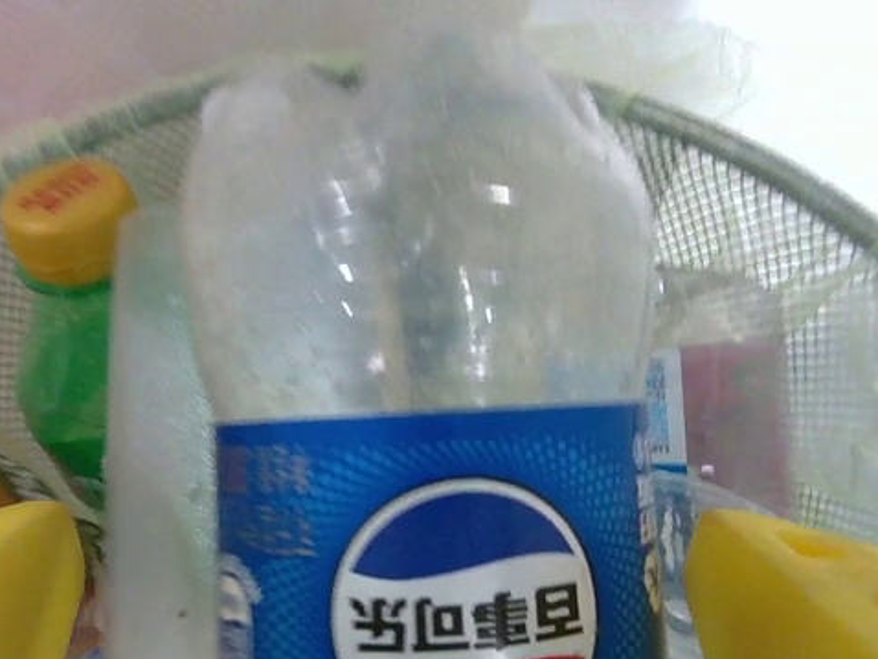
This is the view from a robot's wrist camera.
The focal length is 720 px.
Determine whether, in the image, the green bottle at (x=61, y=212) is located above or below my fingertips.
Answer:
The green bottle at (x=61, y=212) appears above the fingertips in the image.
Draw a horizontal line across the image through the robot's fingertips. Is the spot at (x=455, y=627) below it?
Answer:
Yes.
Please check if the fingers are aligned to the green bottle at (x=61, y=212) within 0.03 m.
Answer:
no
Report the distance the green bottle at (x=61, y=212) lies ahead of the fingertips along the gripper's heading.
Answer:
8.4 cm or so.
